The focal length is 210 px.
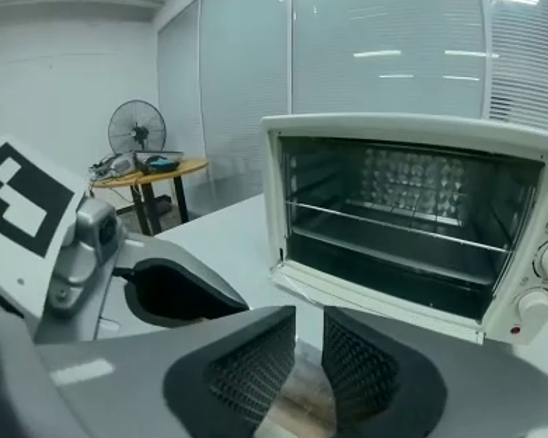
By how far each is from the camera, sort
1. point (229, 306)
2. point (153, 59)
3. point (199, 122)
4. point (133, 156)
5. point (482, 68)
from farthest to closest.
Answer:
1. point (153, 59)
2. point (199, 122)
3. point (133, 156)
4. point (482, 68)
5. point (229, 306)

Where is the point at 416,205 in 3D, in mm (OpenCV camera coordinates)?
(301, -25, 384)

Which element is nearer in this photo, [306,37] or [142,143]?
[306,37]

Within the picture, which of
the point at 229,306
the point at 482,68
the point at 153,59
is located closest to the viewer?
the point at 229,306

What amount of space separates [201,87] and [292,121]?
202.8 cm

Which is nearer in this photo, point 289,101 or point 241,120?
point 289,101

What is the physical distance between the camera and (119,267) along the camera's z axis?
128 mm

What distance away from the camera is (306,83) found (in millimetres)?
1122

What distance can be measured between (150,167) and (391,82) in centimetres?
156.8

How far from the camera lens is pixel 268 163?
0.986 ft

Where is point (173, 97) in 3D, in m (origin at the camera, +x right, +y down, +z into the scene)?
(-1.223, -1.379, 2.192)

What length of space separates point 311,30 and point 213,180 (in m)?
1.578

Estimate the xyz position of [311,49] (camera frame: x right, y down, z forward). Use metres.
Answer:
(0.190, -0.991, 1.011)

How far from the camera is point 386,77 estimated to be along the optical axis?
821 mm

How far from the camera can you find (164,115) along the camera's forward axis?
2.455m

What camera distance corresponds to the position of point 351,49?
0.871 metres

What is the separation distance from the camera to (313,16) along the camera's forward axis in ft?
2.999

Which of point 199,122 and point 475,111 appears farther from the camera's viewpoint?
point 199,122

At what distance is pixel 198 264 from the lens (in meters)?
0.172

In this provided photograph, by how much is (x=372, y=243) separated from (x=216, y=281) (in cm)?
22.9

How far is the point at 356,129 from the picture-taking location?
0.671ft

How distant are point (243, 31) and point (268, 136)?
162.6 cm

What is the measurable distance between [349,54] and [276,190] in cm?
107.8
